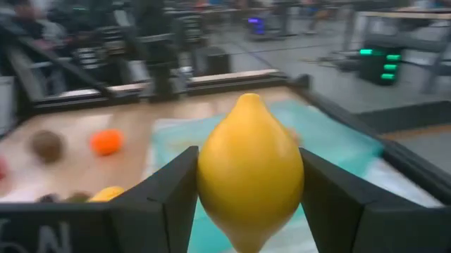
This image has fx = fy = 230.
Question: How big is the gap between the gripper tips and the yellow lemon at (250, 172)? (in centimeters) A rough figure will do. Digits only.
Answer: 3

